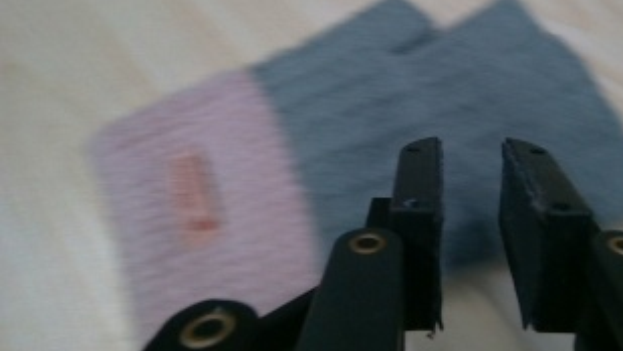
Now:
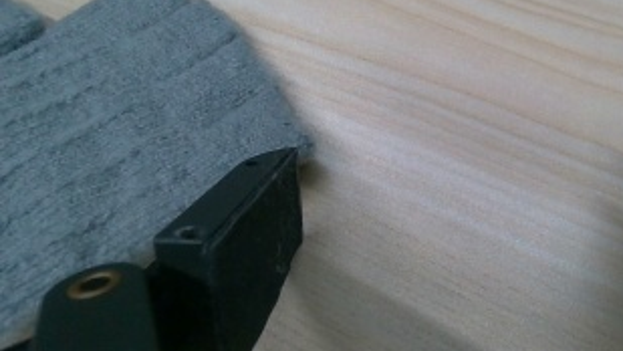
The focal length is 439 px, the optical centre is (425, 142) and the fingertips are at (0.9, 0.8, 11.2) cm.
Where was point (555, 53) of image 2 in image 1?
out of view
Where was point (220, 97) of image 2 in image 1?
[587, 134]
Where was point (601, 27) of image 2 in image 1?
out of view
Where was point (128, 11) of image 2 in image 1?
[498, 33]
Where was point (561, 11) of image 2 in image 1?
out of view
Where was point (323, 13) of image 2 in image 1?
out of view
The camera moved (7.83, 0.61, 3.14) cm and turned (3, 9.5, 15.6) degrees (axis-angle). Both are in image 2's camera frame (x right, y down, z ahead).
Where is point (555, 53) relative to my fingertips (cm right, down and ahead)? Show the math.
Same point in image 1: out of view, so can't triangulate
Estimated depth ~ 13.1 cm
Right of the camera = (x - centre x) * depth / focal length = (555 - 425) * 13.1 / 439 = 3.9 cm
Down from the camera = (y - centre y) * depth / focal length = (53 - 142) * 13.1 / 439 = -2.7 cm
From the fingertips = (right, down, depth) - fingertips = (3.9, -2.7, 13.1) - (0.9, 0.8, 11.2) = (3.0, -3.5, 1.9) cm
If I closed now, would that point be between the fingertips? no
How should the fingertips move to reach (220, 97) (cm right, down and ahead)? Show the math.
Same point in image 1: (587, 134)
Lens distortion: small
Without the rotation = (587, 134) rotated by (-3, -9.5, -15.6) degrees = (504, 125)
Parallax in x = 504 - 220 = 284 px
Pixels from centre = 504 - 425 = 79 px
Depth = (focal length * move right - pixels from centre * move ahead) / parallax = (439 * 7.83 - 79 * 3.14) / 284 = (3437.37 - 248.06) / 284 = 3189.31 / 284 = 11.2 cm
Right of the camera = (x - centre x) * depth / focal length = (220 - 425) * 11.2 / 439 = -5.2 cm
Down from the camera = (y - centre y) * depth / focal length = (97 - 142) * 11.2 / 439 = -1.1 cm
From the fingertips = (right, down, depth) - fingertips = (-5.2, -1.1, 11.2) - (0.9, 0.8, 11.2) = (-6.1, -1.9, 0.0) cm
If I closed now, would that point be between the fingertips? no
